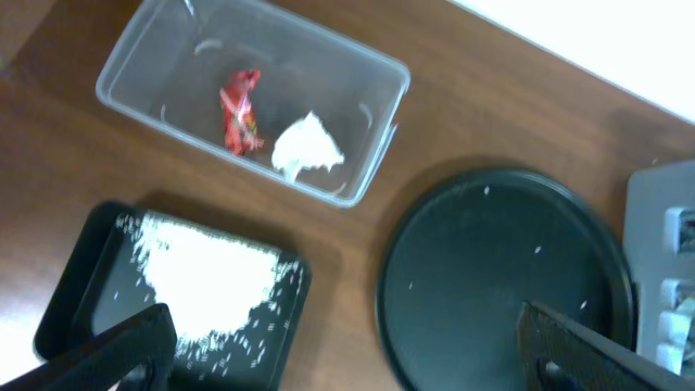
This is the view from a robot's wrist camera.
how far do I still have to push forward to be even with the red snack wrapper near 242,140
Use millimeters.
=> That'd be 370 mm.
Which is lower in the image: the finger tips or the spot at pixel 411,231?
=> The finger tips are lower in the image.
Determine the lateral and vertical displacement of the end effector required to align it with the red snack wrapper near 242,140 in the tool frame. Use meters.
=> It's 0.137 m left and 0.064 m down in the gripper's frame.
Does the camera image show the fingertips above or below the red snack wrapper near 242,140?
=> The fingertips appear below the red snack wrapper near 242,140 in the camera image.
